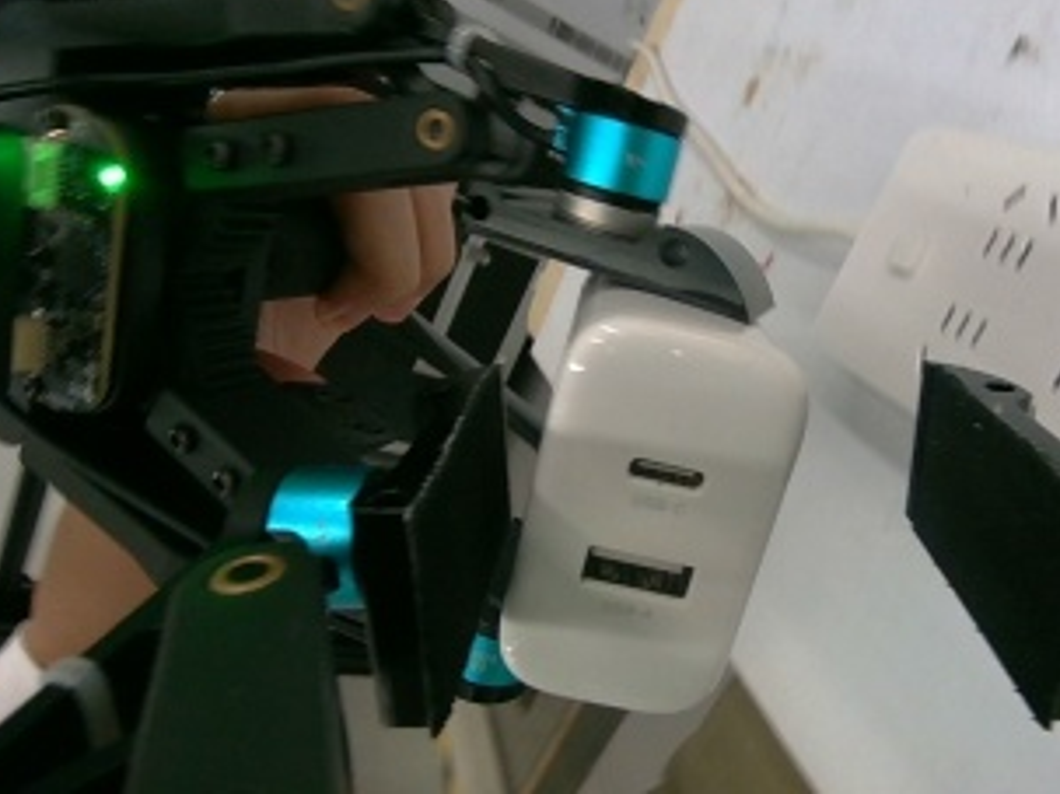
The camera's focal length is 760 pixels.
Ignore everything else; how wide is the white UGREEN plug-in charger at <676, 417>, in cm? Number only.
2.5
